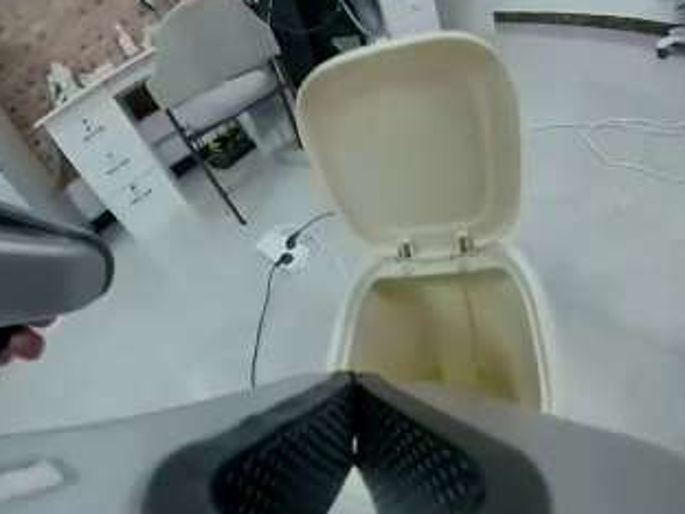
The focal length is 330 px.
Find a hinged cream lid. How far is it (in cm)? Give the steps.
Position in the image: (411, 126)
Edges: (313, 163), (520, 134)
Apparent span = √((520 − 313)² + (163 − 134)²) = 209 px
Actual span ≈ 18.3 cm
Distance = focal length × actual span / apparent span = 330 × 18.3 / 209 = 28.9 cm
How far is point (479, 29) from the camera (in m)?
2.246
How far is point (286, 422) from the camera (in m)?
0.077
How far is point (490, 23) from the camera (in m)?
2.146
